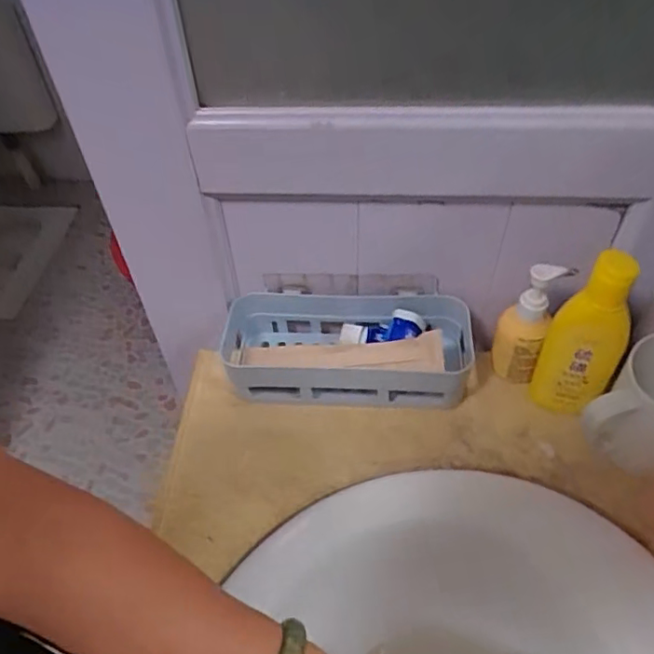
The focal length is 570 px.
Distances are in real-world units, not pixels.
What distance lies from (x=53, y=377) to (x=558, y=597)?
49.67 inches

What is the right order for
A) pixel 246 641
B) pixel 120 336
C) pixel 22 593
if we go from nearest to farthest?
pixel 22 593 → pixel 246 641 → pixel 120 336

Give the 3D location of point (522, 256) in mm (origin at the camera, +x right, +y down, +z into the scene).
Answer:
(190, -69, 558)

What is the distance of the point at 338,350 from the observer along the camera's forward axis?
1.892 feet

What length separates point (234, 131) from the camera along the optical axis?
43.9 cm

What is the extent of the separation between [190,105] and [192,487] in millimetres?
334

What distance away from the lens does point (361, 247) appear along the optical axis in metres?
0.57

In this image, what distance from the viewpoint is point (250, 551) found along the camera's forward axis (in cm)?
49.2

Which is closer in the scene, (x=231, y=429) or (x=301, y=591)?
(x=301, y=591)

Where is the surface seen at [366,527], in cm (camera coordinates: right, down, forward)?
(3.5, 17.5, 50.0)

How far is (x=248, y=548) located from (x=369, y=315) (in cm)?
26.2

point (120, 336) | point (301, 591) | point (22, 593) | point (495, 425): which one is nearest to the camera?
point (22, 593)

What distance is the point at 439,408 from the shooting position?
58.0cm

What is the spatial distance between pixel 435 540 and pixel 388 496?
54 mm

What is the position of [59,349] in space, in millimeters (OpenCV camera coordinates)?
(-687, 59, 1469)

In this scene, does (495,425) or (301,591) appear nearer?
(301,591)

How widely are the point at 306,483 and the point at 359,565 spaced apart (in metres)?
0.09

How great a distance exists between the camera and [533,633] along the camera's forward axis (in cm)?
49.0

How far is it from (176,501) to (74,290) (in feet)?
3.74

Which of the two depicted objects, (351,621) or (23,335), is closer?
(351,621)

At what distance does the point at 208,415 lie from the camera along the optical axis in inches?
23.21

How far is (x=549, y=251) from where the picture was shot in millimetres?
550

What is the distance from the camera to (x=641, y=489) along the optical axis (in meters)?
0.50
